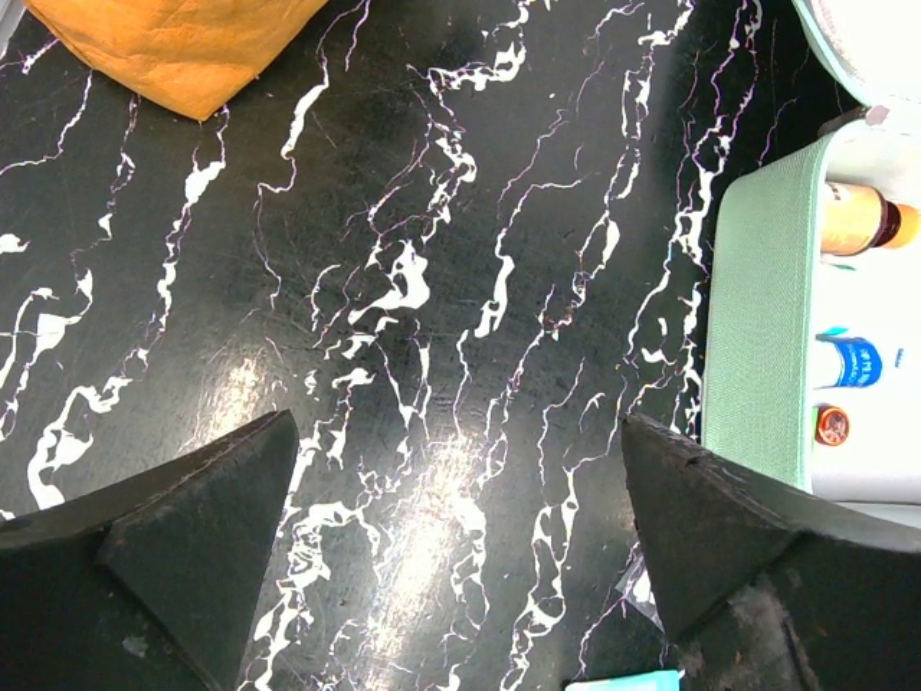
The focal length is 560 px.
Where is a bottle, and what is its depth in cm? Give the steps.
Position in the image: (861, 222)
Endpoints: (869, 187), (869, 248)
Size in the image = 248 - 187 = 61 px
Physical size ≈ 3.6 cm
Depth = focal length · physical size / size in the image = 560 · 3.6 / 61 = 33.0 cm
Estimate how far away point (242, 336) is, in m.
0.306
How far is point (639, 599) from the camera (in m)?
0.347
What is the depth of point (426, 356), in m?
0.327
